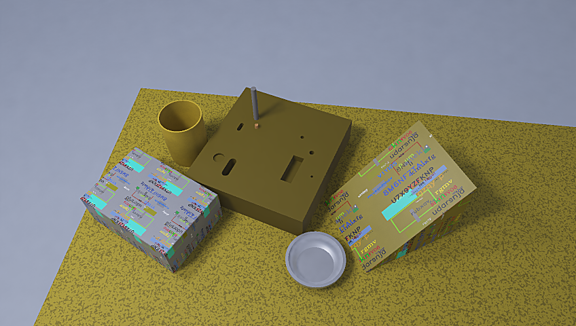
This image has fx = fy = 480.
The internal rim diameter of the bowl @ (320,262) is 78 mm.
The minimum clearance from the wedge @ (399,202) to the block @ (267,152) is 6 mm.
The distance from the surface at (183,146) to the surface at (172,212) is 124 mm.
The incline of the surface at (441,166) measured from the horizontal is 39 degrees.
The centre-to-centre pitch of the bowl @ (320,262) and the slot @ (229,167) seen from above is 194 mm.
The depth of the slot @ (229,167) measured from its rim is 18 mm.
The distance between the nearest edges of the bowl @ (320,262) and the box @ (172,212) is 122 mm.
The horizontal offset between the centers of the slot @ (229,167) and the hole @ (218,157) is 26 mm.
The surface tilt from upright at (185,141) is 0 degrees.
